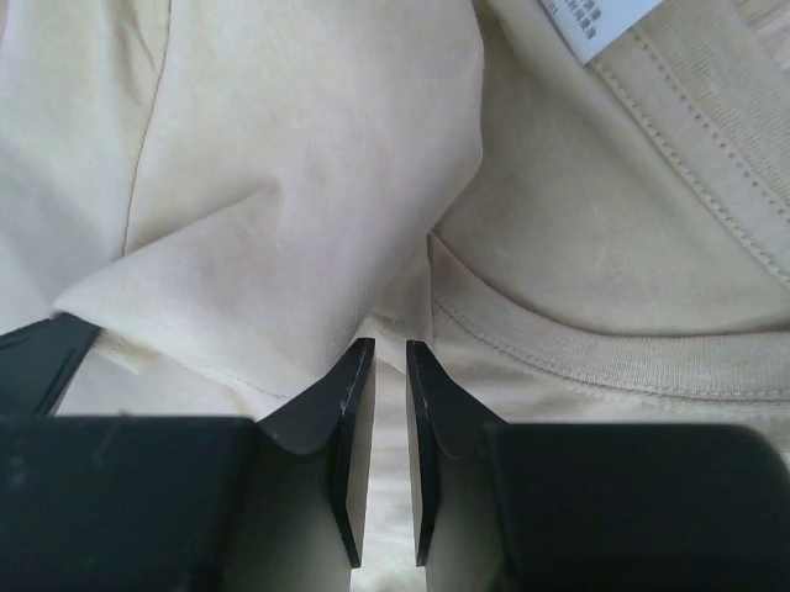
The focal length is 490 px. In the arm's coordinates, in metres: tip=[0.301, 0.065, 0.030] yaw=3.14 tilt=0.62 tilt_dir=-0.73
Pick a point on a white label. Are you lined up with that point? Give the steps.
White label: pixel (588, 24)
Spot straight below the gripper: (401, 339)
Offset right in the image ≈ 0.042 m
Offset up in the image ≈ 0.089 m
Image right, in the arm's axes = (cos(yaw), sin(yaw)) = (cos(3.14), sin(3.14)) = (-1.000, 0.002)
Image up, in the arm's axes = (-sin(yaw), cos(yaw)) = (-0.002, -1.000)
Move = offset right * image right + offset up * image up = 0.042 * (-1.000, 0.002) + 0.089 * (-0.002, -1.000) = (-0.042, -0.089) m
Target = tip + move = (0.301, 0.065) + (-0.042, -0.089) = (0.259, -0.024) m
Distance to move = sqrt((-0.042)^2 + (-0.089)^2) = 0.098 m
Lined up (within 0.02 m)? 0.098 >= 0.02, so no
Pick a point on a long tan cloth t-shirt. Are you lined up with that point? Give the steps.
Long tan cloth t-shirt: pixel (248, 185)
Spot straight below the gripper: (401, 339)
Offset right in the image ≈ -0.057 m
Offset up in the image ≈ 0.044 m
Image right, in the arm's axes = (cos(yaw), sin(yaw)) = (cos(3.14), sin(3.14)) = (-1.000, 0.002)
Image up, in the arm's axes = (-sin(yaw), cos(yaw)) = (-0.002, -1.000)
Move = offset right * image right + offset up * image up = -0.057 * (-1.000, 0.002) + 0.044 * (-0.002, -1.000) = (0.057, -0.044) m
Target = tip + move = (0.301, 0.065) + (0.057, -0.044) = (0.358, 0.021) m
Distance to move = sqrt(0.057^2 + (-0.044)^2) = 0.072 m
Lined up (within 0.02 m)? 0.072 >= 0.02, so no
